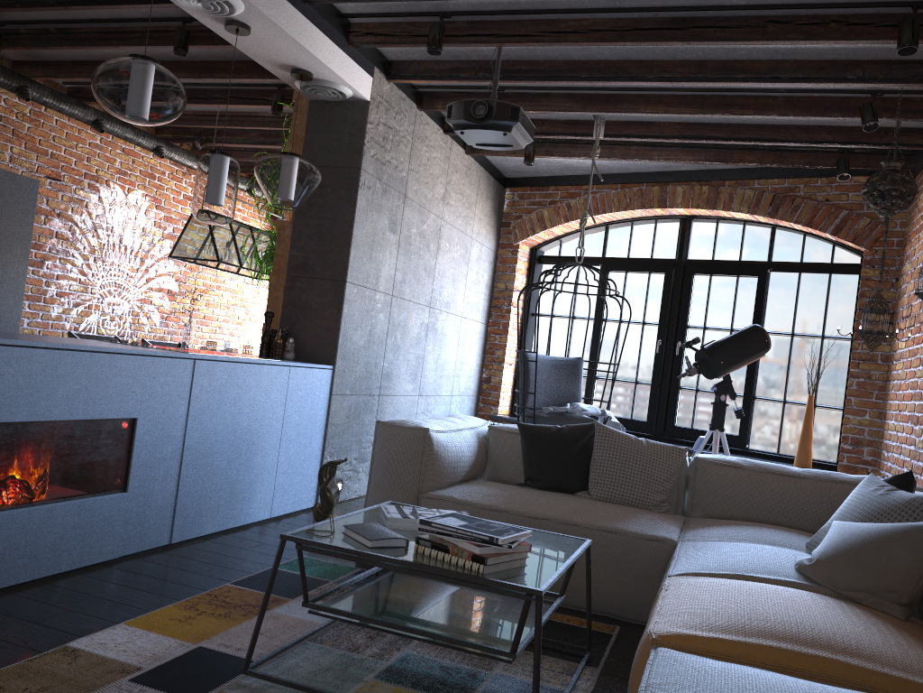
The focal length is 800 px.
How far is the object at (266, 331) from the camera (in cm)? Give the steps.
Opposite edges: (271, 311), (265, 358)
True size ≈ 27.9 cm
Size in the image = sqrt((271 - 265)^2 + (358 - 311)^2) = 47 px
Distance = focal length * true size / size in the image = 800 * 27.9 / 47 = 474.9 cm
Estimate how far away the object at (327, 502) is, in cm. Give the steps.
Opposite edges: (334, 460), (319, 535)
True size ≈ 22.2 cm
Size in the image = sqrt((334 - 319)^2 + (535 - 460)^2) = 76 px
Distance = focal length * true size / size in the image = 800 * 22.2 / 76 = 233.7 cm
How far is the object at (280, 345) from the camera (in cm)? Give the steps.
Opposite edges: (283, 327), (275, 359)
True size ≈ 18.9 cm
Size in the image = sqrt((283 - 275)^2 + (359 - 327)^2) = 33 px
Distance = focal length * true size / size in the image = 800 * 18.9 / 33 = 458.2 cm
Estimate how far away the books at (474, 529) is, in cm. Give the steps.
Opposite edges: (422, 518), (525, 538)
True size ≈ 29.6 cm
Size in the image = sqrt((525 - 422)^2 + (538 - 518)^2) = 105 px
Distance = focal length * true size / size in the image = 800 * 29.6 / 105 = 225.5 cm
